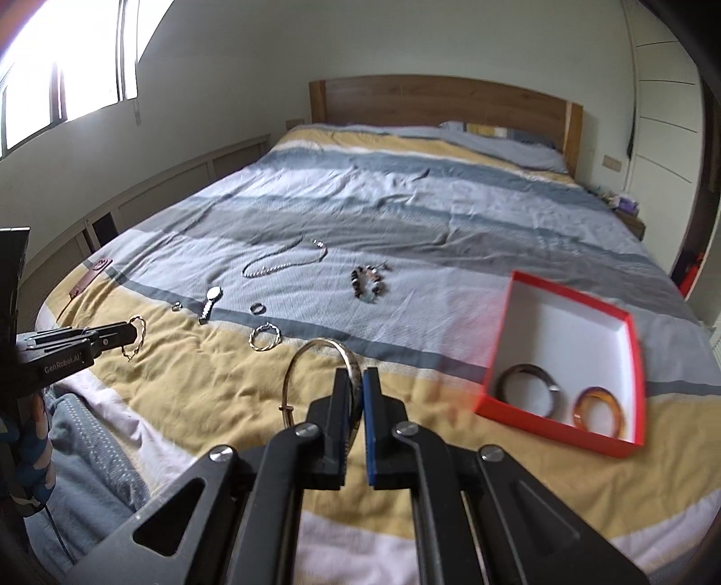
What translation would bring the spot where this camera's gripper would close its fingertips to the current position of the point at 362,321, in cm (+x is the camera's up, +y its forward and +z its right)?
(1.3, 20.7, 0.5)

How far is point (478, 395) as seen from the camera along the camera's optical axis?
0.249 meters

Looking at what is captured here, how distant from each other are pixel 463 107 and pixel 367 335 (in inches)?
67.80

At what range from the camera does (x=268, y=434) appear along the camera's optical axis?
0.712ft

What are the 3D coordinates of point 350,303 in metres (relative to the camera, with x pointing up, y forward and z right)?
(-0.001, 0.363, -0.008)

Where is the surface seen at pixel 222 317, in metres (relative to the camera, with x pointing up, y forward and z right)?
(-0.021, 0.355, -0.187)

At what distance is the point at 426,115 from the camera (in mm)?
1423

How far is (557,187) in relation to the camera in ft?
2.905

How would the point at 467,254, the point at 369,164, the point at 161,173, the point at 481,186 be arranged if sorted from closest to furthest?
the point at 467,254, the point at 481,186, the point at 369,164, the point at 161,173

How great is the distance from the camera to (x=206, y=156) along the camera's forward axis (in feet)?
4.700

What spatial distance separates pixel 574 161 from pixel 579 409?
181.3cm

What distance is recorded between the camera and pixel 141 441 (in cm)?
19.5

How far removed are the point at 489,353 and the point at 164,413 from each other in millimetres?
372

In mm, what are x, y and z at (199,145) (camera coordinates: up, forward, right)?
(1009, 1346, -1002)

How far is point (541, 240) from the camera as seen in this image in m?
0.500

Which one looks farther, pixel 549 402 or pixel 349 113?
pixel 349 113

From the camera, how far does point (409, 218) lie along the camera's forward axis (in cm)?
57.2

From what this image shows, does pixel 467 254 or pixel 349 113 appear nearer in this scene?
pixel 467 254

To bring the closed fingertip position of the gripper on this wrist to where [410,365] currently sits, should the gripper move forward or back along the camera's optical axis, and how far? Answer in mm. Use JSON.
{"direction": "forward", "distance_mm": 154}

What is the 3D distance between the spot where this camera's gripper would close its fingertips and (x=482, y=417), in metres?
0.172

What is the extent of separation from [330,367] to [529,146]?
5.280ft

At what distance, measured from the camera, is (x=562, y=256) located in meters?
0.443

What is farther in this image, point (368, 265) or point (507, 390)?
point (368, 265)

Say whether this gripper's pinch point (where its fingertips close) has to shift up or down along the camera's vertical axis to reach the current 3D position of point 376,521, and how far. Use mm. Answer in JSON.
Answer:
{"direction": "down", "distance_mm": 134}

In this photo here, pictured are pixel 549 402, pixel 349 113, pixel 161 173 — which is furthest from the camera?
pixel 349 113

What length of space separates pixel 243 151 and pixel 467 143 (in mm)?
1558

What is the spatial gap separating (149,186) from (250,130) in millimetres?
963
